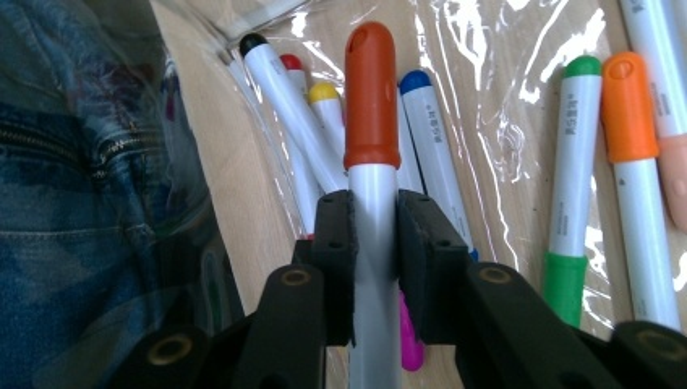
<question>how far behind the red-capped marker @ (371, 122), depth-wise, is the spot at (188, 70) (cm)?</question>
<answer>about 8.7 cm</answer>
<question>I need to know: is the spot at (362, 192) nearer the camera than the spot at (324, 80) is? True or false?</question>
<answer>true</answer>
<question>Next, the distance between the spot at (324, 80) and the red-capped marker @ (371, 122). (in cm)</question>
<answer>about 8.7 cm</answer>
